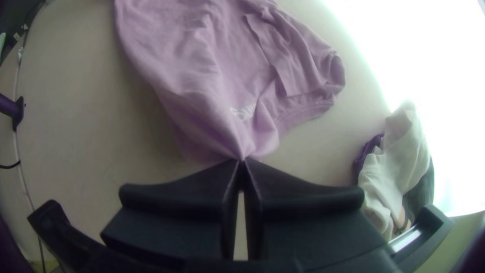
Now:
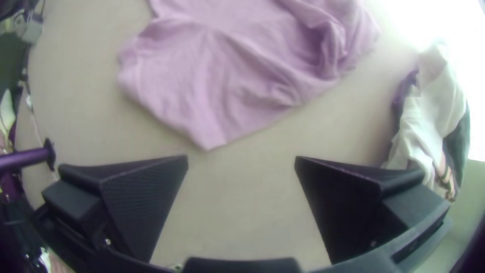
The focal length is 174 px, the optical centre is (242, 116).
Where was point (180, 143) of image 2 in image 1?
[145, 152]
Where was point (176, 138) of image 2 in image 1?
[143, 147]
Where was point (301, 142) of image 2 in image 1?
hidden
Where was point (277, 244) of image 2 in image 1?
out of view
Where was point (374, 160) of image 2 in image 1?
hidden
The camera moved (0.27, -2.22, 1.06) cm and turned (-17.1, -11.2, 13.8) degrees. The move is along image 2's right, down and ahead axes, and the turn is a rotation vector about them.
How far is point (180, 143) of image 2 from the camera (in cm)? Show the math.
In image 1: (145, 152)
Lens distortion: too large to triangulate
Estimated depth ≈ 17.9 cm
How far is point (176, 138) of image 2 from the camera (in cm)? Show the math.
In image 1: (143, 147)
Lens distortion: too large to triangulate
Estimated depth ≈ 17.8 cm
